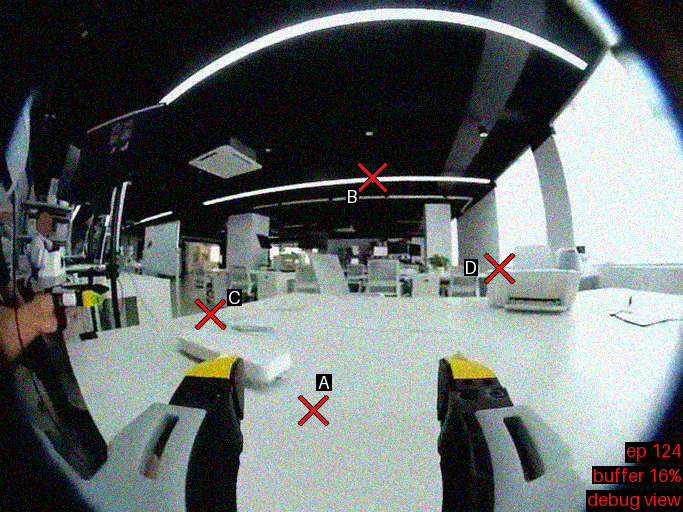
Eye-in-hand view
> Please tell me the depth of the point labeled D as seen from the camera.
Approx. 371.8 centimeters
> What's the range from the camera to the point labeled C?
Approx. 63.5 centimeters
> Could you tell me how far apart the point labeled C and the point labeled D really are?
Approx. 476.5 centimeters
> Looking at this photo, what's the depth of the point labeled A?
Approx. 21.6 centimeters
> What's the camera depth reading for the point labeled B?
Approx. 401.6 centimeters
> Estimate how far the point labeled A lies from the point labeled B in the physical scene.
Approx. 421.6 centimeters
